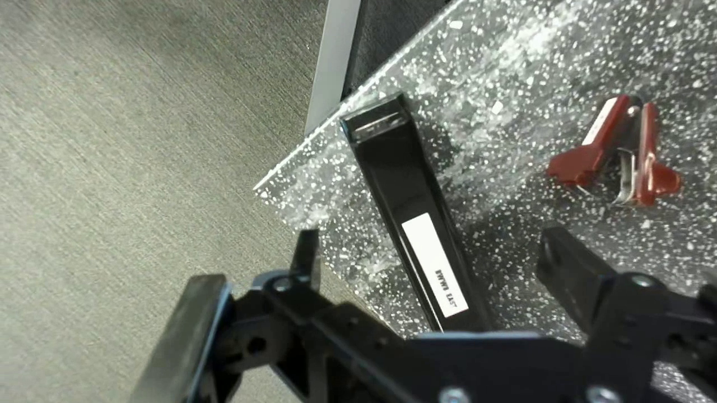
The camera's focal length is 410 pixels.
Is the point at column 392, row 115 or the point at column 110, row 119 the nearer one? the point at column 392, row 115
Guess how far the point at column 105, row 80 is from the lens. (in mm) 1048 millimeters
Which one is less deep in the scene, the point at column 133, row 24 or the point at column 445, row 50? the point at column 445, row 50
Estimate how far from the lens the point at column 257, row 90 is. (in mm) 1050 millimeters
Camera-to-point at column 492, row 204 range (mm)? 242 millimeters
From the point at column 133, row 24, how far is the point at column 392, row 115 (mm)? 1057 millimeters
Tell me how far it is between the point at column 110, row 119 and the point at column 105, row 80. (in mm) 97 millimeters
